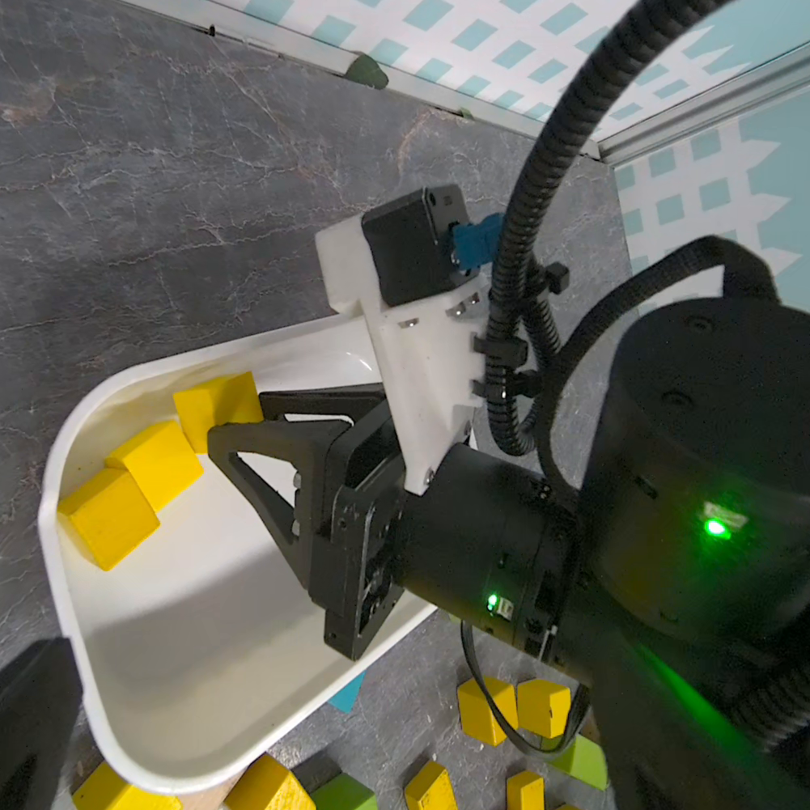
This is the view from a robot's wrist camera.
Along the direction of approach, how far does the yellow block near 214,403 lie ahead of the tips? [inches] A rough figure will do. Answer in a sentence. To be level with the yellow block near 214,403, the gripper must still advance 6 in.
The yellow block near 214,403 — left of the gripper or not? yes
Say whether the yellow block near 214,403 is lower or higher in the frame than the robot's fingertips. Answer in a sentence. The yellow block near 214,403 is higher in the frame.
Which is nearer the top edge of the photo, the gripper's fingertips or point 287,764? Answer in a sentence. The gripper's fingertips are closer to the top edge than point 287,764.
